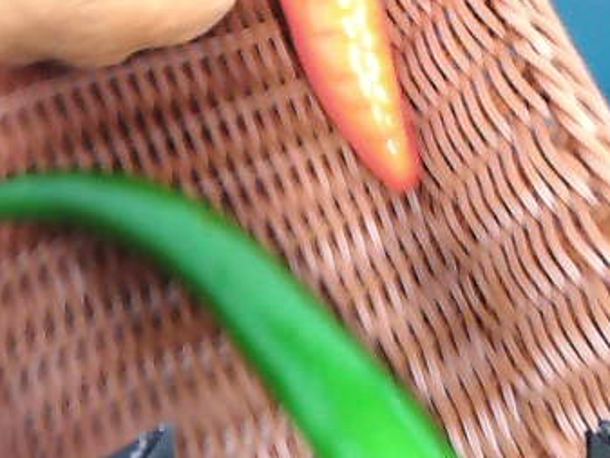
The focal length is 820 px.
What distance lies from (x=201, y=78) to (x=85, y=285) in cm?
7.2

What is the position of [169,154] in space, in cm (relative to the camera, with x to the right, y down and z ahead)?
(-4.0, -2.2, 25.1)

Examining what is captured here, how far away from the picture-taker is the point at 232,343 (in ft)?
0.762

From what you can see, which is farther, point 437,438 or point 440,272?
point 440,272

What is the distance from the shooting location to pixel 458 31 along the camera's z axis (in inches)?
9.01

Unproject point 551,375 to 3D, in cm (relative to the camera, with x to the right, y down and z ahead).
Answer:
(6.8, 4.0, 22.0)

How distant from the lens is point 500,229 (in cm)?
22.7

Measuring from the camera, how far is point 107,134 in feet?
0.834

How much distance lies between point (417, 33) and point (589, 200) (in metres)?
0.074

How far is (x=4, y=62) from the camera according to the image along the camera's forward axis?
0.776 feet

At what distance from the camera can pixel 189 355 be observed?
0.758ft

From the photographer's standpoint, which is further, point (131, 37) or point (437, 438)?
point (131, 37)

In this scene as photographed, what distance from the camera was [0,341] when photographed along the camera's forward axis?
0.227m

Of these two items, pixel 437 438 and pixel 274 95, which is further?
pixel 274 95

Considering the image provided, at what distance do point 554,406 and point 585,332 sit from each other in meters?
0.025

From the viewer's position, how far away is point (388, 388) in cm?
19.9

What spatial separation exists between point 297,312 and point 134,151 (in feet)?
0.259
